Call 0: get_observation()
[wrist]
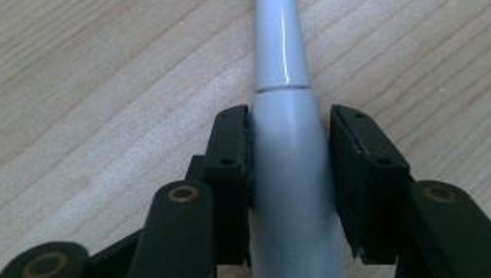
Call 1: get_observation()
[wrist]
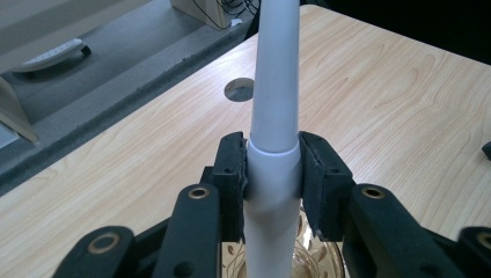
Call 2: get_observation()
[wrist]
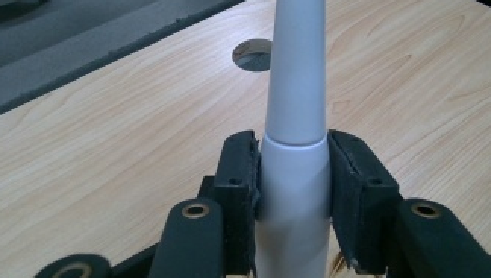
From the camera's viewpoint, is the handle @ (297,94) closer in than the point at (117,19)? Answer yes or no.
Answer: Yes
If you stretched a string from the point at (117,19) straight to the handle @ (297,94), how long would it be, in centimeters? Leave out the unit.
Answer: 154.0
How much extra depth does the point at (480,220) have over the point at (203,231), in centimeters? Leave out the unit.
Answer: 14.6
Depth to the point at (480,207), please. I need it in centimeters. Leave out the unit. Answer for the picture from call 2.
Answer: 21.7
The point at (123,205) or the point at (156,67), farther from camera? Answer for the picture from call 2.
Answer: point at (156,67)
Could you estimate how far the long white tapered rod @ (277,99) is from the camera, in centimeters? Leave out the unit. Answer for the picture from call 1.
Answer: 8.2
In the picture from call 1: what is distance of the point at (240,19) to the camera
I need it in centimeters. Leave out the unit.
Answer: 161.3
